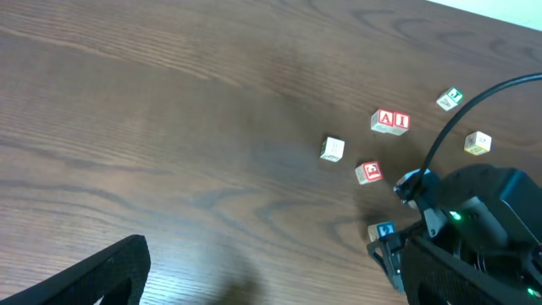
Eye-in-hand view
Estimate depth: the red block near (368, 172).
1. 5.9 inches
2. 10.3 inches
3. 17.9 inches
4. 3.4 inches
3.

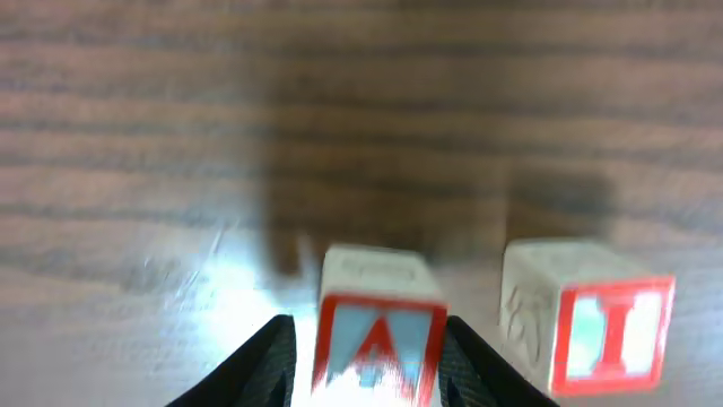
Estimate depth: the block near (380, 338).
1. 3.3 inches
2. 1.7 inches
1.

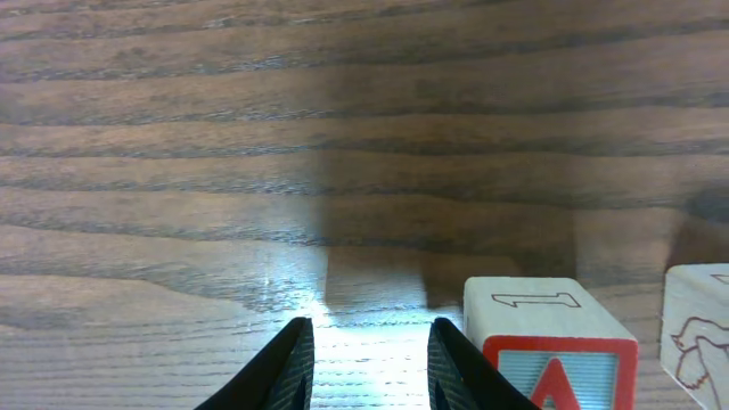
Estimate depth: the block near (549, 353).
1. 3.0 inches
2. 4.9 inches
1.

